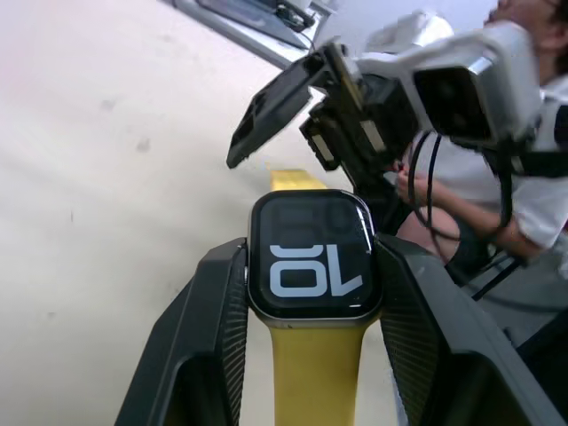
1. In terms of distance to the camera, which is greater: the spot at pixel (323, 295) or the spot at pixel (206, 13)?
The spot at pixel (206, 13).
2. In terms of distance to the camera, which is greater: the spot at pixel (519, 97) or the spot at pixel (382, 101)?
The spot at pixel (382, 101).
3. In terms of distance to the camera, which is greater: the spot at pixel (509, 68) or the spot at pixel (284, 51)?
The spot at pixel (284, 51).
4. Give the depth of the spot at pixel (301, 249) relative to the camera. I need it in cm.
Around 9.4cm.
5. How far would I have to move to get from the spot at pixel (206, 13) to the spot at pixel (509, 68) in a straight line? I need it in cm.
Around 55.0cm.
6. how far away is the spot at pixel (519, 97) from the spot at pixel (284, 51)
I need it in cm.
Around 55.1cm.
